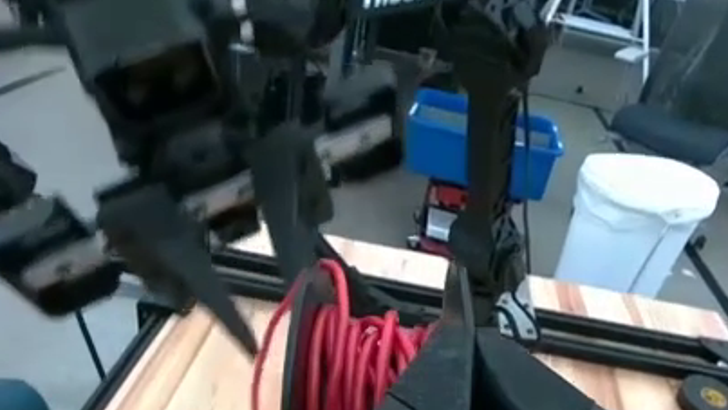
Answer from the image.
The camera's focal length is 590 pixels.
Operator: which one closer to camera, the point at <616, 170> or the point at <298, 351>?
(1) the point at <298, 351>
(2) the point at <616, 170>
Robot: (1)
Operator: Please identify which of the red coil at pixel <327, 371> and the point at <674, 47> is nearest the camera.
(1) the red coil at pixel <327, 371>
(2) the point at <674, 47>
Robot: (1)
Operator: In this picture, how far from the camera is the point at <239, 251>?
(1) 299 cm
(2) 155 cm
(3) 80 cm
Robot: (3)
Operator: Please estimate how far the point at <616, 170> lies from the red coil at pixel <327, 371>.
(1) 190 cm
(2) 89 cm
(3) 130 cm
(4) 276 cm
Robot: (1)
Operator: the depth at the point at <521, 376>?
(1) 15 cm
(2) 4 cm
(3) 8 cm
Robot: (3)
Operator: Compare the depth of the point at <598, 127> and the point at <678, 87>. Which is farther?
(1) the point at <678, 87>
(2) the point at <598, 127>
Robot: (2)
